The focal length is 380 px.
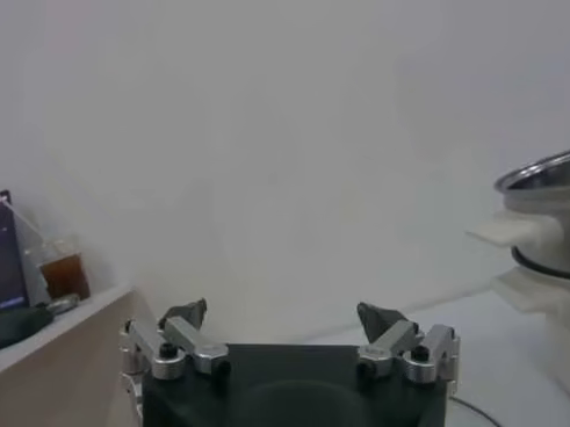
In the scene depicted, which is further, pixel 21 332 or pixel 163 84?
pixel 163 84

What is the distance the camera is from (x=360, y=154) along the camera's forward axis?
0.663 m

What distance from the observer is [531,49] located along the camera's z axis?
2.067 ft

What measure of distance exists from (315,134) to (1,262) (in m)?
0.646

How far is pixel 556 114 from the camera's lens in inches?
24.97

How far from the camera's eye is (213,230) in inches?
27.52

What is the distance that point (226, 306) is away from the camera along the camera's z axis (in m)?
0.710

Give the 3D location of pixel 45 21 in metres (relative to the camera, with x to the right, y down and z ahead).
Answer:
(-0.451, -0.362, 0.701)

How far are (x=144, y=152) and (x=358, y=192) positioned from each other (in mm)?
395

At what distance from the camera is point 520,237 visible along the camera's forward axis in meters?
0.301

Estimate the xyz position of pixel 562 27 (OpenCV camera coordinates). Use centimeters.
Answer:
(43.6, -29.3, 62.5)

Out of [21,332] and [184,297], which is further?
[184,297]

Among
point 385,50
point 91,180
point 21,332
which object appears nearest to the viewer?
point 21,332

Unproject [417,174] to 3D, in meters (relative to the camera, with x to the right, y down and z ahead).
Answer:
(0.222, -0.065, 0.657)

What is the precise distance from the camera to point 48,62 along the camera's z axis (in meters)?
0.705

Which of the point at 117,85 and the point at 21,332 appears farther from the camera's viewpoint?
the point at 117,85

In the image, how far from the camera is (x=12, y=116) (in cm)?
72.1

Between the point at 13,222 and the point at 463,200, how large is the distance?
0.832m

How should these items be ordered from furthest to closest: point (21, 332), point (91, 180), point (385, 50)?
1. point (91, 180)
2. point (385, 50)
3. point (21, 332)

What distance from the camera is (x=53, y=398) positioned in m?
0.776

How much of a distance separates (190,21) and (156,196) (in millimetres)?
319

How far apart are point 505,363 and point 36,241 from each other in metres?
0.799

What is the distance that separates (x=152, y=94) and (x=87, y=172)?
19.5cm
